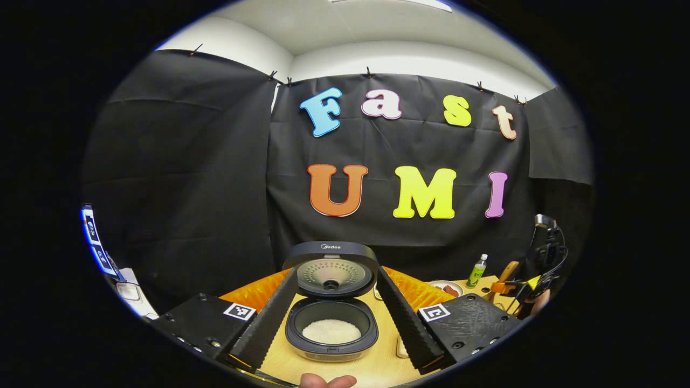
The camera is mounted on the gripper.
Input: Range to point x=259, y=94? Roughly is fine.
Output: approx. 0.77 m
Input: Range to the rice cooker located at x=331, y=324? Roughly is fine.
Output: approx. 0.38 m
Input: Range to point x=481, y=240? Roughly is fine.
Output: approx. 0.70 m
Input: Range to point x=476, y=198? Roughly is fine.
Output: approx. 0.70 m
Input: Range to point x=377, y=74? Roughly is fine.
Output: approx. 0.80 m
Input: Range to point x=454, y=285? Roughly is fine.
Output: approx. 0.55 m
